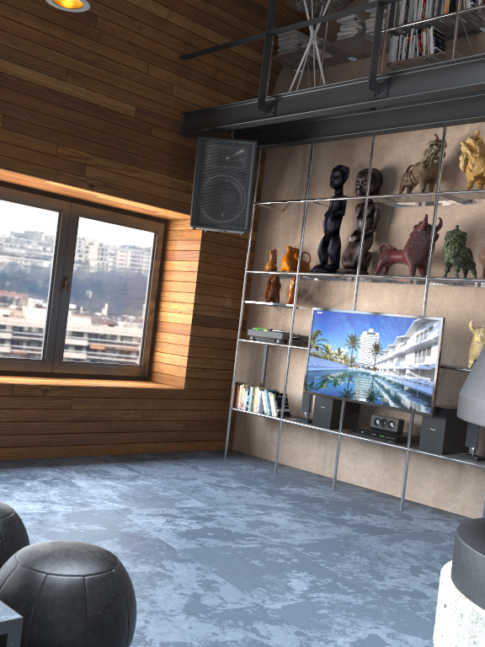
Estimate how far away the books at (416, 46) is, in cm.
530.9
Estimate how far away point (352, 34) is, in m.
5.785
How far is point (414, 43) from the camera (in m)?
5.320
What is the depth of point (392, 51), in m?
5.457
